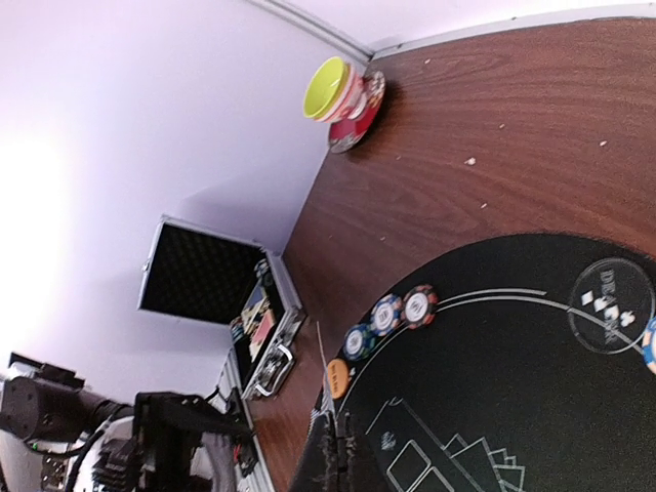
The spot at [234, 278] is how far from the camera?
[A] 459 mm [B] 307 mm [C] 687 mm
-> C
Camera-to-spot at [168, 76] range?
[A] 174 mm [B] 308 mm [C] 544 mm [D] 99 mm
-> C
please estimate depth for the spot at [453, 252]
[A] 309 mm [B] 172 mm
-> A
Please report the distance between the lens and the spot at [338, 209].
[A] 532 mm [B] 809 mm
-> A
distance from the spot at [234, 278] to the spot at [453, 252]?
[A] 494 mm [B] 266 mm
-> A
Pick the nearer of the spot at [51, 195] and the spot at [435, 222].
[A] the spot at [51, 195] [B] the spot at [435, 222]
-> B
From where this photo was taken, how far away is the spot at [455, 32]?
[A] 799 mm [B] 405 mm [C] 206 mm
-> B
